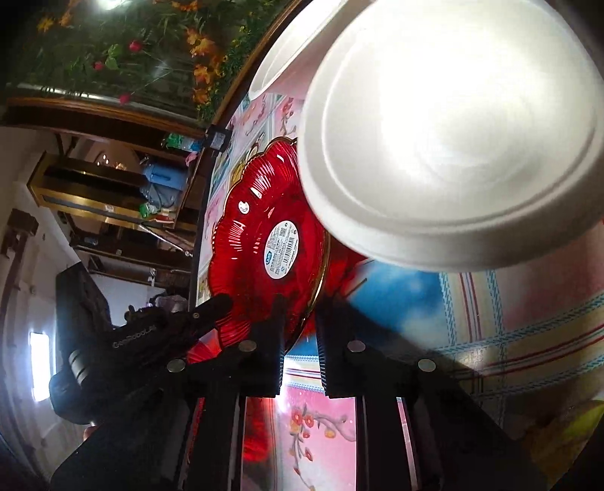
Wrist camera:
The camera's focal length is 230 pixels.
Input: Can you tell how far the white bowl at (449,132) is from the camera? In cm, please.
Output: 7.5 cm.
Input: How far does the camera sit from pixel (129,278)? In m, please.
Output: 3.808 m.
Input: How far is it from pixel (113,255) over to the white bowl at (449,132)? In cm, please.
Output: 396.7 cm.
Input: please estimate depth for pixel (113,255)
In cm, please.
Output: 274.2 cm.
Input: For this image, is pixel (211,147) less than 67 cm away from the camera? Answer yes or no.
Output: Yes.
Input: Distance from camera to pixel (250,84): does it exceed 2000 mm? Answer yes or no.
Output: No.
